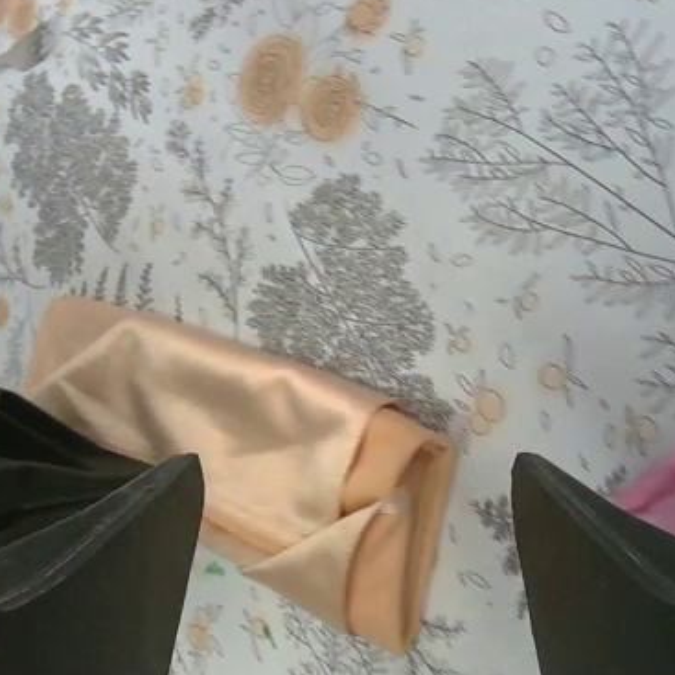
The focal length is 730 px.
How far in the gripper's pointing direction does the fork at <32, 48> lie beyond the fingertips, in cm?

35.9 centimetres

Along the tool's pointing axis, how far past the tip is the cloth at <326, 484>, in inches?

2.2 inches

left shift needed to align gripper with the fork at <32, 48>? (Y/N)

Y

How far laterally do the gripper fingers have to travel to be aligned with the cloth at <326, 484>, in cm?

Left by 1.1 centimetres

